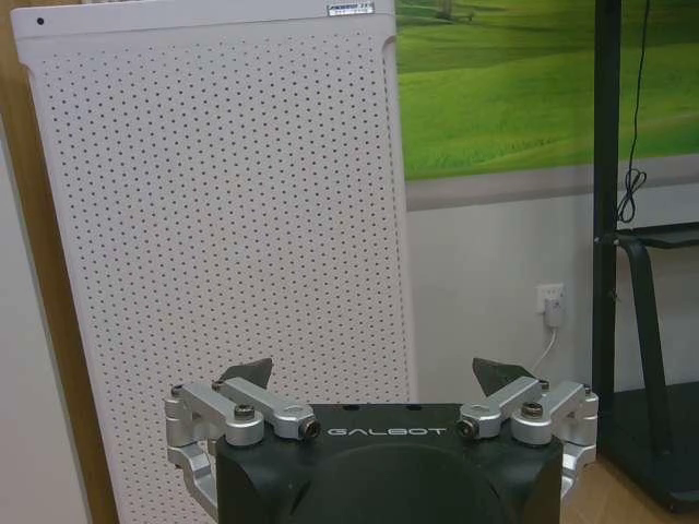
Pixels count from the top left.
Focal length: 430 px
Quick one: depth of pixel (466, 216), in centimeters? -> Somewhere near 124.1 centimeters.
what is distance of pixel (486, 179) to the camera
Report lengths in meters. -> It's about 1.225 meters away.
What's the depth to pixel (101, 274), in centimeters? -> Depth: 67.7 centimeters.
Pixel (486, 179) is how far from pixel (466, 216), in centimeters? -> It comes to 11.8 centimeters.
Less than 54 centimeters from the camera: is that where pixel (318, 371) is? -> No
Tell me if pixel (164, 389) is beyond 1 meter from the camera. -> No
